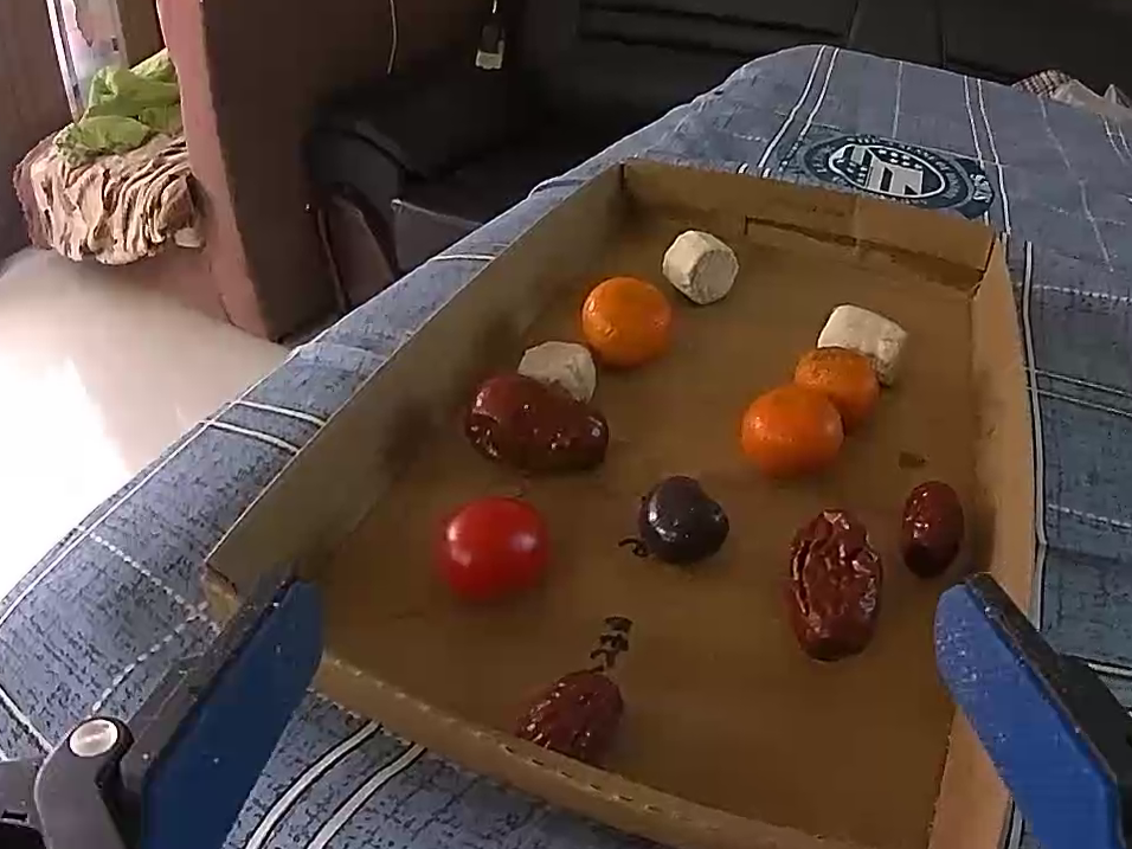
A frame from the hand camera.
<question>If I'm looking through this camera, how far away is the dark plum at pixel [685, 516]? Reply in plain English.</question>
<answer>From where the picture was taken, the dark plum at pixel [685, 516] is about 20.7 cm away.</answer>
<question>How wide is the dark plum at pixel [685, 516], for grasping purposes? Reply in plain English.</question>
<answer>From the image, the width of the dark plum at pixel [685, 516] is estimated at 2.7 cm.</answer>
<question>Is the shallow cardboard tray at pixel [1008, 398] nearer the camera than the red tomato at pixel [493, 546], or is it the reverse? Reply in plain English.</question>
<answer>Depth-wise, of the shallow cardboard tray at pixel [1008, 398] and the red tomato at pixel [493, 546], the nearer is the red tomato.</answer>
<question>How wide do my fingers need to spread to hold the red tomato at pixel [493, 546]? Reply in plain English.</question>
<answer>Edge to edge, the red tomato at pixel [493, 546] spans 3.2 cm.</answer>
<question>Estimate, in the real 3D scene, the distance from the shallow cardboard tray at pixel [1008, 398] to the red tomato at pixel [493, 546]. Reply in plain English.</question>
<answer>The distance separating the shallow cardboard tray at pixel [1008, 398] and the red tomato at pixel [493, 546] is roughly 18.4 cm.</answer>
